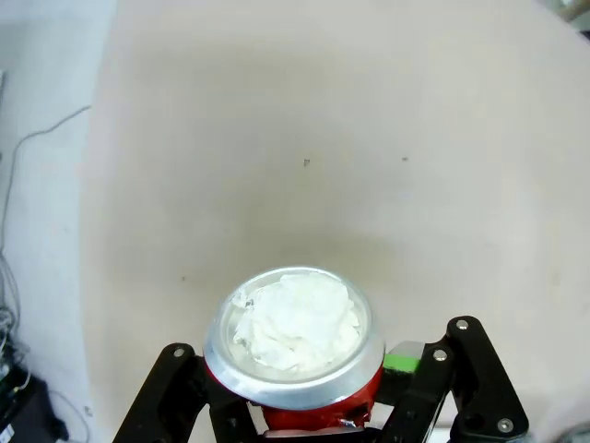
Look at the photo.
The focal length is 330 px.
- Who's closer to the camera, the bare table at x=369, y=138 or the crushed red can at x=296, y=346?
= crushed red can
- How far is the spot at pixel x=530, y=407 from where the picture was taken in meters? Roughly is fine.
= 0.22
- Can you tell how far the spot at pixel x=411, y=138 is from the camera in meters? Roughly is fine.
= 0.16
- camera to the spot at pixel x=521, y=196 distance pls
In meters, please. Roughly is fine.
= 0.17
- Depth to the spot at pixel x=484, y=395, please. In meters, please. Roughly is fine.
= 0.08
- Is the separation between the spot at pixel x=476, y=373 and the camera under 0.2 meters? (Y/N)
= Y.
- What's the range from the camera to the spot at pixel x=158, y=220 in meters? Roughly is fine.
= 0.18
- What depth does the camera see the spot at pixel x=325, y=161 at in meters? Roughly is fine.
= 0.17
